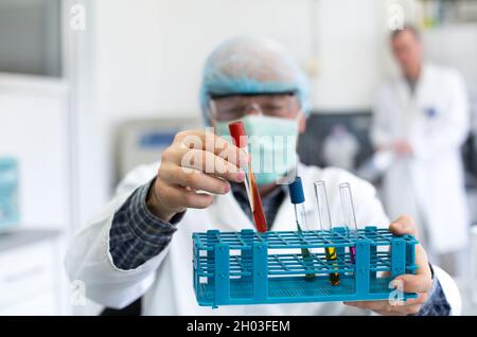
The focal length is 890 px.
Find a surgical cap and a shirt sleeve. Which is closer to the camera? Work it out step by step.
Surgical cap: at (251, 70), depth ≈ 181.8 cm
Shirt sleeve: at (139, 231), depth ≈ 158.1 cm
Comparison: 158.1 < 181.8
Answer: shirt sleeve
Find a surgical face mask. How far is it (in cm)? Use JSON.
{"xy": [268, 145], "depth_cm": 155.7}
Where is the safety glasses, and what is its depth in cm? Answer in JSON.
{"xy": [252, 106], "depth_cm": 173.6}
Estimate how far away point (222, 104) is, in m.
1.793
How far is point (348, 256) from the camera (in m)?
1.310
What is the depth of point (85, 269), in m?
1.698
